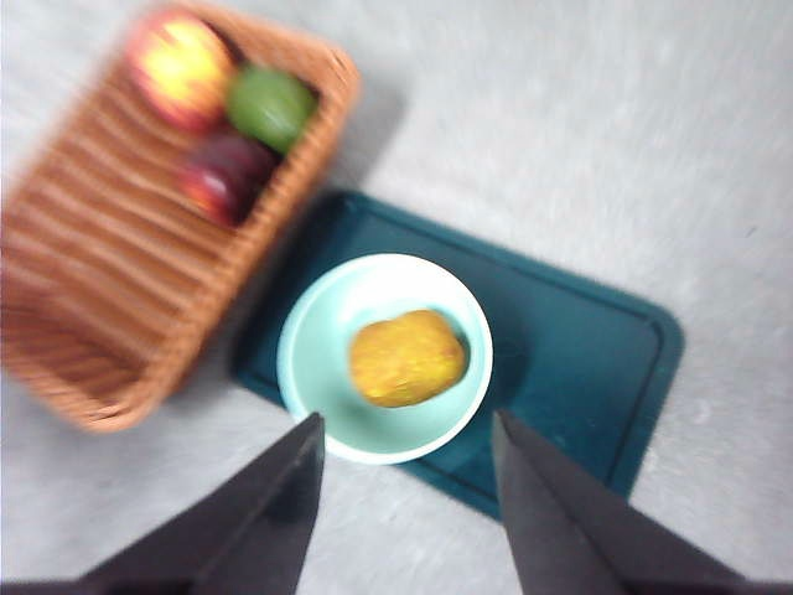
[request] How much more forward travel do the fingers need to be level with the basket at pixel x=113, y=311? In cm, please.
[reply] 27.2 cm
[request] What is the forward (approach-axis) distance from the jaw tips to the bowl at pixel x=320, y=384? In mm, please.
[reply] 196 mm
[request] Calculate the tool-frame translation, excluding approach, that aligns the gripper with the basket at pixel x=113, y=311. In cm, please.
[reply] left by 21.3 cm, down by 8.6 cm
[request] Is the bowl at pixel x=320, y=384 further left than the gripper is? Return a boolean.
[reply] true
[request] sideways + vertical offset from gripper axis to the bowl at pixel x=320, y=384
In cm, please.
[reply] left by 5.4 cm, down by 10.3 cm
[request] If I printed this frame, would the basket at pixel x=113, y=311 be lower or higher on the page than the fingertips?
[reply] higher
